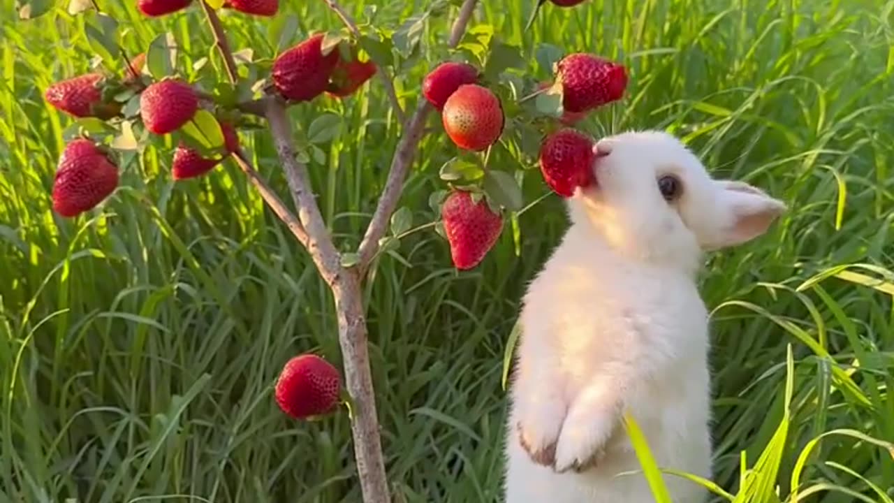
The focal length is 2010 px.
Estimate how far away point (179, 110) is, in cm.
88.2
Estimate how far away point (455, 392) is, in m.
1.222
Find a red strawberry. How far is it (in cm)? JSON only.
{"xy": [469, 228], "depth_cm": 90.5}
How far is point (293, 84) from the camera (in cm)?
91.9
